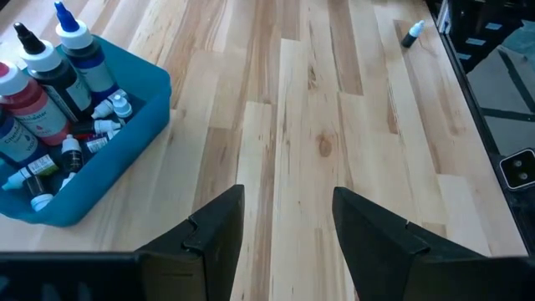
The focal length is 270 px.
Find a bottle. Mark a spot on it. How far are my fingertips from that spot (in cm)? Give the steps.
Where the fingertips would meet: at (294, 200), depth ≈ 11.0 cm
Bottle: at (51, 69), depth ≈ 25.4 cm
Ahead = object depth − fingertip depth = 25.4 − 11.0 = 14.4 cm
Right of the fingertips ≈ -21.7 cm
Down from the fingertips ≈ -9.8 cm
Total distance = √(ahead² + right² + down²) = √(14.4² + (-21.7)² + (-9.8)²) = 27.8 cm
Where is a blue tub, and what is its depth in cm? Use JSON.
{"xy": [144, 79], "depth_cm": 31.6}
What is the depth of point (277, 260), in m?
0.285
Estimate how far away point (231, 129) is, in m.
0.359
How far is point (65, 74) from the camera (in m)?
0.267
